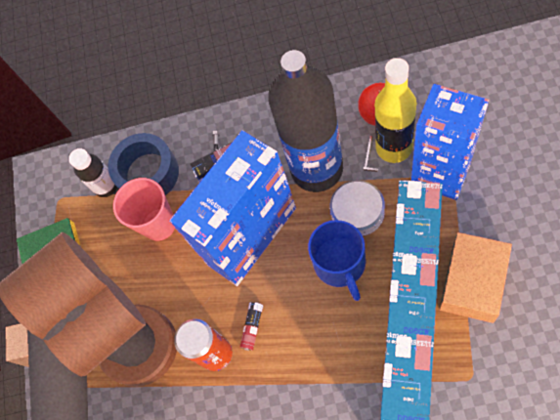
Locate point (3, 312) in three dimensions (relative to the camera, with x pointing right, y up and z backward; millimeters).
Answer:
(-821, -303, -1950)

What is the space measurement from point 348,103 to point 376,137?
4.73 inches

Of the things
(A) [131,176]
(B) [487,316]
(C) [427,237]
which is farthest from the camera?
(A) [131,176]

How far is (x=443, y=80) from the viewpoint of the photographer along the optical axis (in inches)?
43.97

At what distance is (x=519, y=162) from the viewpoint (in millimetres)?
1044

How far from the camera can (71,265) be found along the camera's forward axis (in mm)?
789

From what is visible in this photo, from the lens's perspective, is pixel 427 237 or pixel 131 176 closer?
pixel 427 237

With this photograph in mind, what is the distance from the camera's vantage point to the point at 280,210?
1013mm

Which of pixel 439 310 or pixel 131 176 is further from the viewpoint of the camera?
pixel 131 176

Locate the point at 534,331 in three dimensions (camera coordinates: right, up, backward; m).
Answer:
(0.368, -0.176, -0.947)

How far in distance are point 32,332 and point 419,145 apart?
0.56 m

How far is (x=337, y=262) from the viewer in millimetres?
1022

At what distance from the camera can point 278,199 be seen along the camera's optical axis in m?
0.98

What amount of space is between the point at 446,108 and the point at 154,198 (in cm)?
48.1

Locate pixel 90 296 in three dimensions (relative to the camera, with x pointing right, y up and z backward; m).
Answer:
(-0.234, -0.107, -0.812)

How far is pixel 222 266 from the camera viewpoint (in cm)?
93.5

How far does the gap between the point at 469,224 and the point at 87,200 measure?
63.7cm

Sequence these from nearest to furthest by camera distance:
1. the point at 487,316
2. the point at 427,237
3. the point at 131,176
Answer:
the point at 427,237, the point at 487,316, the point at 131,176

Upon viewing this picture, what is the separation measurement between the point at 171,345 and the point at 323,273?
0.25 m

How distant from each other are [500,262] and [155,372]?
1.730 feet

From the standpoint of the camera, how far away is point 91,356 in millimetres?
818

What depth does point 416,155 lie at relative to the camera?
0.95 metres
